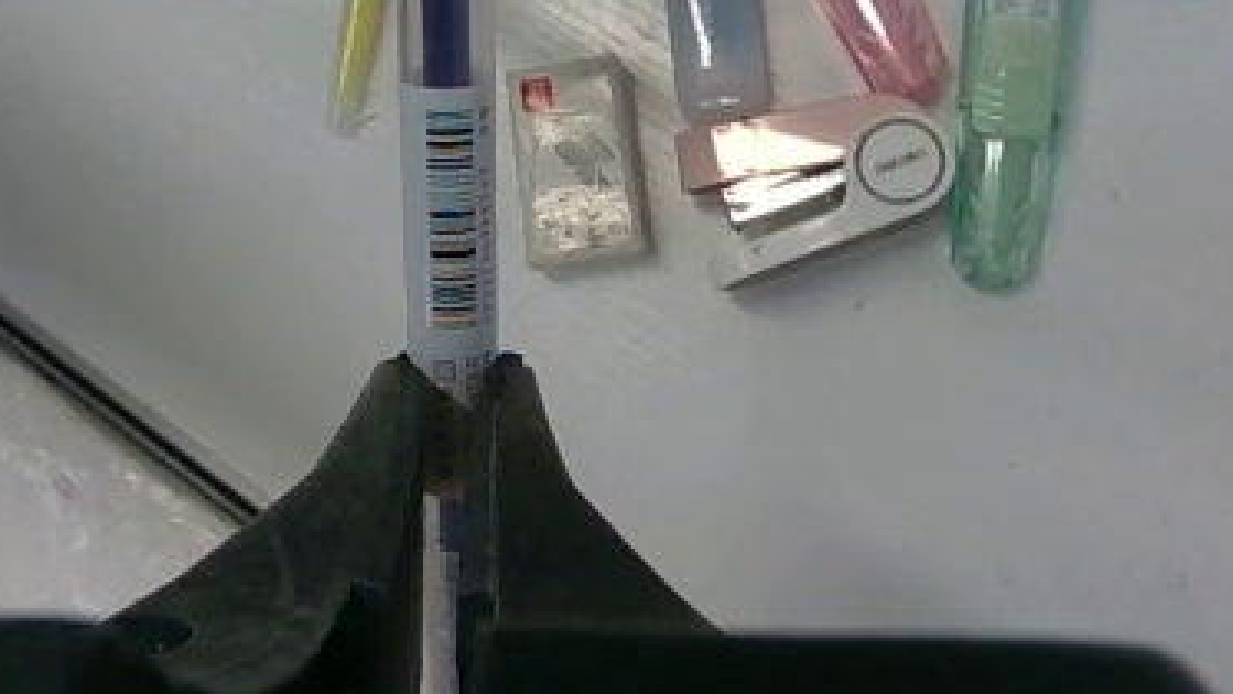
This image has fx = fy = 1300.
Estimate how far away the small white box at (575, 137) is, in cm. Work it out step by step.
Physical size ≈ 5.4 cm
Endpoints: (567, 63), (591, 266)
Size in the image = √((591 − 567)² + (266 − 63)²) = 204 px
Depth = focal length × physical size ÷ size in the image = 1300 × 5.4 ÷ 204 = 34.4 cm
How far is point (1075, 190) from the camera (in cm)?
32.3
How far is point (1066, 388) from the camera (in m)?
0.321
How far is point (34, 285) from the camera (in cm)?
40.3
